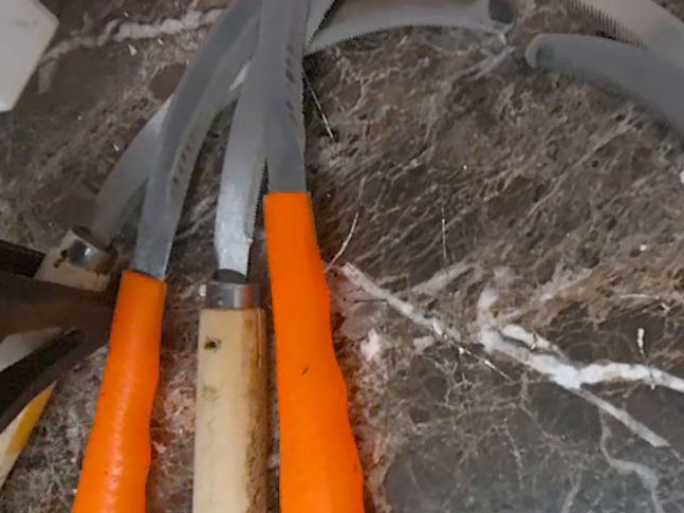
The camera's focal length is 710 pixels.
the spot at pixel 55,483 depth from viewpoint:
29.8 centimetres
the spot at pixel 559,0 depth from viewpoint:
20.9 centimetres
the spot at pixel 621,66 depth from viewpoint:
19.5 centimetres
